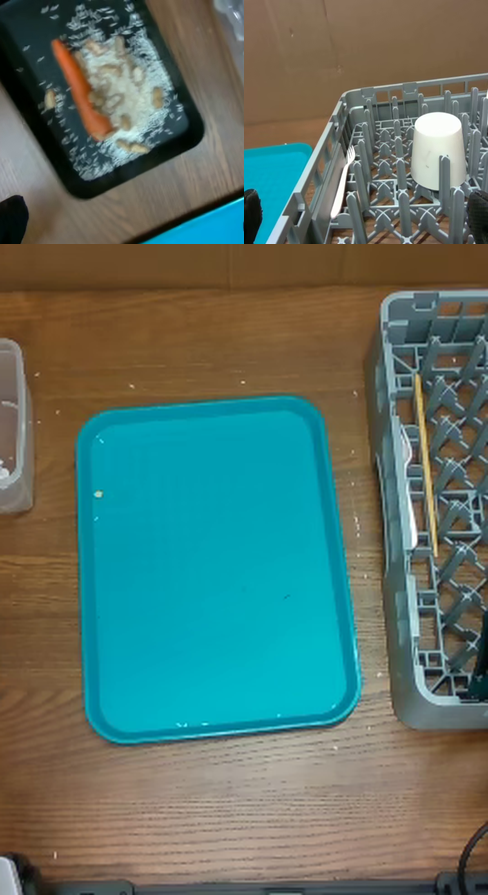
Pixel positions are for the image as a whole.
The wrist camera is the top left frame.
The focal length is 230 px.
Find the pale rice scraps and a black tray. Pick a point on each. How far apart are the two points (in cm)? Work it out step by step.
Pale rice scraps: at (121, 92), depth ≈ 29.3 cm
Black tray: at (188, 134), depth ≈ 30.9 cm
Gap in the image plane ≈ 10.4 cm
Depth gap = 30.9 − 29.3 = 1.6 cm
Total distance = √(gap in the image plane² + depth gap²) = √(10.4² + 1.6²) = 10.5 cm
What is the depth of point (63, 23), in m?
0.285
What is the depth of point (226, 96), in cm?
30.4
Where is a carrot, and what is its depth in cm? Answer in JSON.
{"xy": [80, 92], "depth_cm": 28.7}
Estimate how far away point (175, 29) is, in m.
0.289
